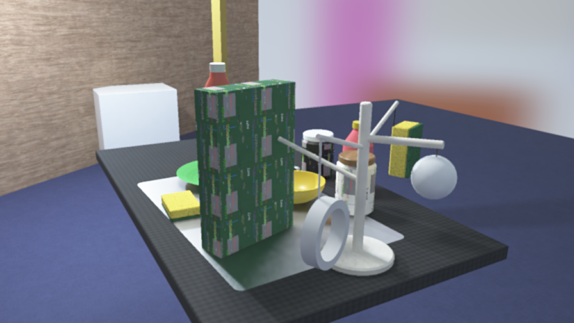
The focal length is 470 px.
The estimated depth of the sponge at (180,206) from the camera is 97 centimetres.
The camera sees the ball at (434,177) at a depth of 68 centimetres.
In this photo, of pixel (329,184) and pixel (412,154), the more distant one is pixel (329,184).
The image puts the box at (245,163) at a depth of 80 centimetres.
